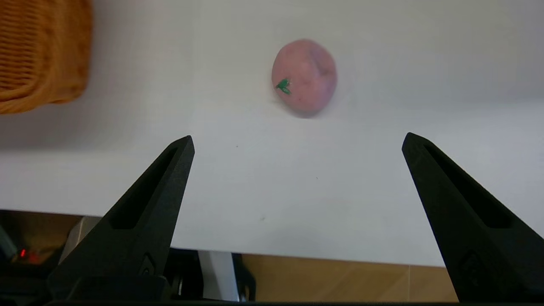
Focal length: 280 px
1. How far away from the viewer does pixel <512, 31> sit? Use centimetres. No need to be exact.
31 centimetres
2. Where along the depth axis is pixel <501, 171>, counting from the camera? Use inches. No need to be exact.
11 inches
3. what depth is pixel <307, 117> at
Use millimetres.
285 millimetres
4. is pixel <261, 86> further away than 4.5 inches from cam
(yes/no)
yes
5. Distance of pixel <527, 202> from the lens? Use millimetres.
278 millimetres
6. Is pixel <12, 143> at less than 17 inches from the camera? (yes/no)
yes
